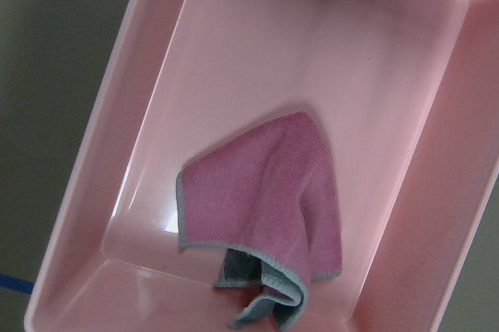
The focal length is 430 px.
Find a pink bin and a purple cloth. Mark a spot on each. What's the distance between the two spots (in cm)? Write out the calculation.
Pink bin: at (398, 22), depth ≈ 34.8 cm
Purple cloth: at (256, 198), depth ≈ 32.7 cm
Difference in the image plane ≈ 18.1 cm
Depth difference = 34.8 - 32.7 = 2.1 cm
Total distance = √(difference in the image plane² + depth difference²) = √(18.1² + 2.1²) = 18.2 cm
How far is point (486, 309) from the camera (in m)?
0.390
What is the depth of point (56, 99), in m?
0.319
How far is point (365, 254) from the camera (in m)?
0.366
